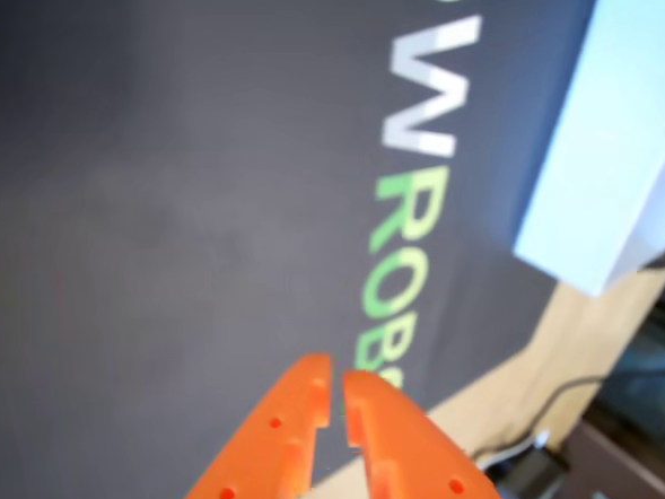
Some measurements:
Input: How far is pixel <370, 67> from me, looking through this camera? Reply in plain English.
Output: About 134 millimeters from the camera.
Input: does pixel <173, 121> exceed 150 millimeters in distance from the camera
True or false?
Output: false
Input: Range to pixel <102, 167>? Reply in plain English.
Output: Estimated at 97 millimeters.
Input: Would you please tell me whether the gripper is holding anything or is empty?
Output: It looks empty.
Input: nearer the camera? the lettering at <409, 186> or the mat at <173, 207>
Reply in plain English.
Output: It looks like the mat is nearer.
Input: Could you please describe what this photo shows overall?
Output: A dark mat with printed white and green letters lies on a light wooden-looking surface, with orange gripper fingers reaching in from the bottom. A pale blue, box-like object is at the upper right, and some dark cables are at the lower right. The picture is rather blurry.
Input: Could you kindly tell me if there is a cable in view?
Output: Yes, there is.
